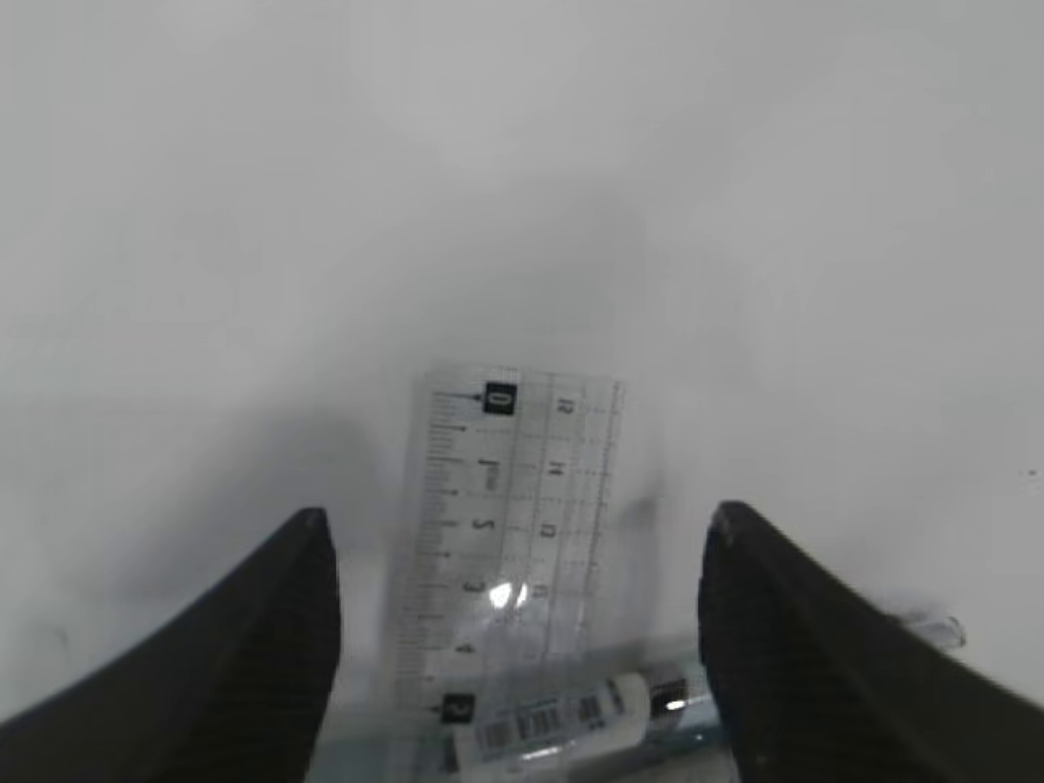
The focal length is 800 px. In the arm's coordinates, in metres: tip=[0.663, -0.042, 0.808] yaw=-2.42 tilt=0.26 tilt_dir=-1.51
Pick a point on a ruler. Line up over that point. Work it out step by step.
Ruler: pixel (516, 444)
Going straight down, the gripper lands at: (500, 489)
Gap right in the picture ≈ 0.003 m
Gap up in the picture ≈ 0.008 m
Picture right, in the arm's axes = (cos(yaw), sin(yaw)) = (cos(-2.42), sin(-2.42)) = (-0.751, -0.661)
Picture up, in the arm's axes = (-sin(yaw), cos(yaw)) = (0.661, -0.751)
Move = gap right * picture right + gap up * picture up = 0.003 * (-0.751, -0.661) + 0.008 * (0.661, -0.751) = (0.003, -0.008) m
New position = tip + move = (0.663, -0.042) + (0.003, -0.008) = (0.666, -0.050) m
Length of the move = sqrt(0.003^2 + (-0.008)^2) = 0.009 m
Lined up already (within 0.02 m)? 0.009 < 0.02, so yes
